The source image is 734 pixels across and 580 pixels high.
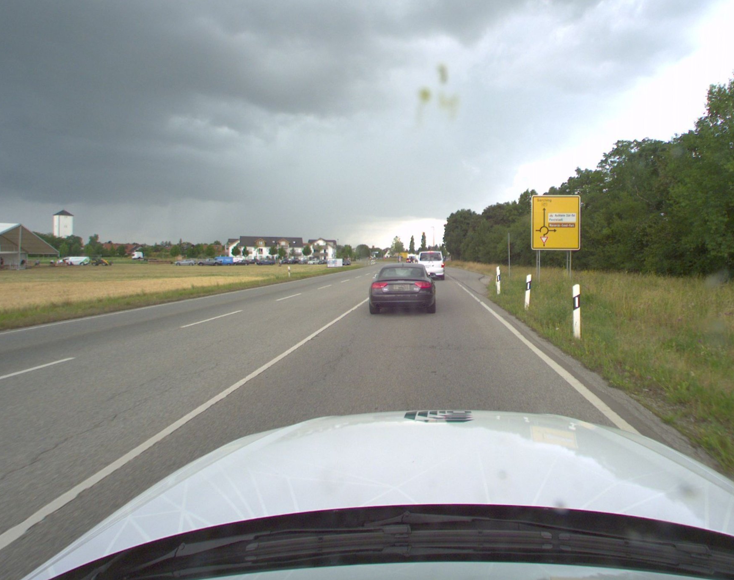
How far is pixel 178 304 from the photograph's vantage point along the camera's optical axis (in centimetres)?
1644

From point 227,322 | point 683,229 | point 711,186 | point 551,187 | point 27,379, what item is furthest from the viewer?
point 551,187

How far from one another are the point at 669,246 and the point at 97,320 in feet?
80.9

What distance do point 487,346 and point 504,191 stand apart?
16.5 m

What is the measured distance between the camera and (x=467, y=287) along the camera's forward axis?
20642 mm

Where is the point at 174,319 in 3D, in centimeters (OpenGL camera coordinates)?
(-502, -73, -1215)

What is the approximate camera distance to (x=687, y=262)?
19.5m

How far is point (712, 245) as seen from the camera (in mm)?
14284

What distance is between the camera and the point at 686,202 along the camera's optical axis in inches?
551

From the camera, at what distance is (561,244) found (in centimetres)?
2069

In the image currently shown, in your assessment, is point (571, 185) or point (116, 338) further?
point (571, 185)

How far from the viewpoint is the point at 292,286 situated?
2549 centimetres

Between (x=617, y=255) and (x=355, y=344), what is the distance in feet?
85.2

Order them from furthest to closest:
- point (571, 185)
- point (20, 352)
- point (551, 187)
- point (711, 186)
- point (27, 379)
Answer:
1. point (551, 187)
2. point (571, 185)
3. point (711, 186)
4. point (20, 352)
5. point (27, 379)

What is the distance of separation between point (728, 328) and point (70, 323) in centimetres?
1507

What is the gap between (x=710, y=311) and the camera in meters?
7.72

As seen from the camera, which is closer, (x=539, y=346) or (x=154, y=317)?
(x=539, y=346)

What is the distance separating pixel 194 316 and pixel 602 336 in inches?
419

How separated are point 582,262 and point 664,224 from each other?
9268 millimetres

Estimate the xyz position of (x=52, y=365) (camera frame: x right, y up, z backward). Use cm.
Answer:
(-468, -109, -726)

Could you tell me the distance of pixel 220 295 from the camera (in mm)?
20100

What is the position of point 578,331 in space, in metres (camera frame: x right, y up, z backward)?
(4.08, -0.81, -7.40)

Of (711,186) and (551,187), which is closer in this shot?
(711,186)
